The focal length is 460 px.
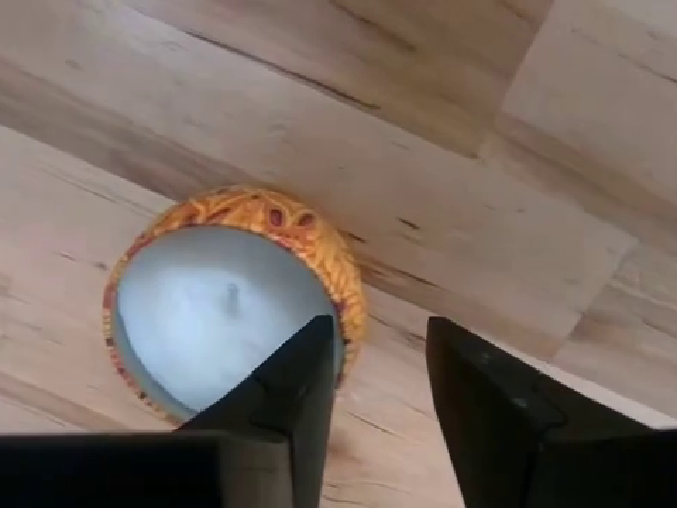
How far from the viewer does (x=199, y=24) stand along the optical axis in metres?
0.117

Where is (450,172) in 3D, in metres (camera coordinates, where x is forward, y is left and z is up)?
(0.123, -0.030, 0.022)

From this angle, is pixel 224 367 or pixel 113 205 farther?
pixel 113 205

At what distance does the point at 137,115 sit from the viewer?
0.127 m

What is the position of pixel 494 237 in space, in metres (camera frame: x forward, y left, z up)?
(0.127, -0.044, 0.005)

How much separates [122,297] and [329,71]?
0.075 metres

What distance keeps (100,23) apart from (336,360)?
10.6cm

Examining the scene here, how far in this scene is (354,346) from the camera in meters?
0.108

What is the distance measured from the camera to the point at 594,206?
121 millimetres

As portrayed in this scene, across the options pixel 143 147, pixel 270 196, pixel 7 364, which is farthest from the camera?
pixel 7 364

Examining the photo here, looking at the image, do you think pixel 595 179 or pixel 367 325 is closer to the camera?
pixel 595 179

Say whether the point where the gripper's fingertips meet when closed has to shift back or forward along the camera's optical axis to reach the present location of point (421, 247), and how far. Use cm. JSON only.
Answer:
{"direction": "forward", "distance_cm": 2.2}

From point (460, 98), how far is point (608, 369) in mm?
93

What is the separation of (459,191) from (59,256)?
125 millimetres

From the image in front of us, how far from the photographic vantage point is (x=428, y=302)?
0.448 feet

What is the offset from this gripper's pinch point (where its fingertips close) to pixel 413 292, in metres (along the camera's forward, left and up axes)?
(0.027, -0.011, 0.007)

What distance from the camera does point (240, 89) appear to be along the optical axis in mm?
121

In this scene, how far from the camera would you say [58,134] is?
0.131 meters

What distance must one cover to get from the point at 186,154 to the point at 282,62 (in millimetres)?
37

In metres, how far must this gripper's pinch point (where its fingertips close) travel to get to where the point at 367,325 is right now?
0.033

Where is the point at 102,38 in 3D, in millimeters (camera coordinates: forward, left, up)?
(121, 63, 57)

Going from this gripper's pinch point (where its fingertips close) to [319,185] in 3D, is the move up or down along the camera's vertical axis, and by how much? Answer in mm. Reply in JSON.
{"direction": "up", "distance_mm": 38}

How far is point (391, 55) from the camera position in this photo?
0.114 m

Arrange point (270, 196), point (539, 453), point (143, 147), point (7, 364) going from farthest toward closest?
point (7, 364) > point (143, 147) > point (270, 196) > point (539, 453)

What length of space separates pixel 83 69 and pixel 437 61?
0.095m

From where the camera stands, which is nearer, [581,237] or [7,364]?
[581,237]

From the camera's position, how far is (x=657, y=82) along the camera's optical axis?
10.9 centimetres
